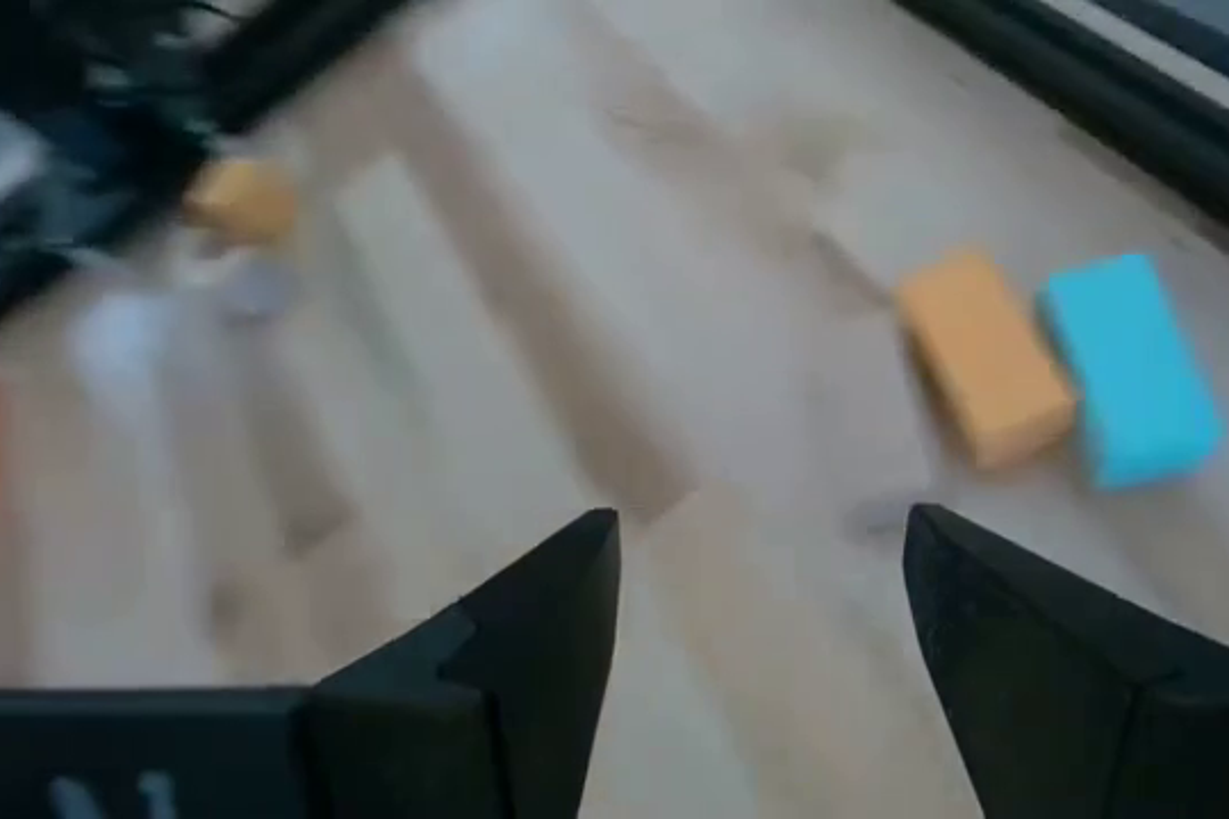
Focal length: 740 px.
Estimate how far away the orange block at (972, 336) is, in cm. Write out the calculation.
True size: about 6.7 cm
Opposite edges: (934, 262), (1035, 456)
Size in pixels = sqrt((1035 - 934)^2 + (456 - 262)^2) = 219 px
Distance = focal length * true size / size in pixels = 740 * 6.7 / 219 = 22.6 cm
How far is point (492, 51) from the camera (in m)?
0.395
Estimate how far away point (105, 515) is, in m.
0.358
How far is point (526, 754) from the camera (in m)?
0.067
